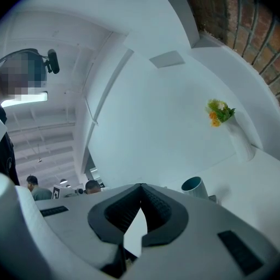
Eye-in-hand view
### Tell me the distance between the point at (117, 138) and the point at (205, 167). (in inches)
38.6 in.

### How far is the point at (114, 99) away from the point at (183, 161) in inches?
40.1 in.

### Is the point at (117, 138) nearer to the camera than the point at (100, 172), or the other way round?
The point at (117, 138).

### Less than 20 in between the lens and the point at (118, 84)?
Nope.

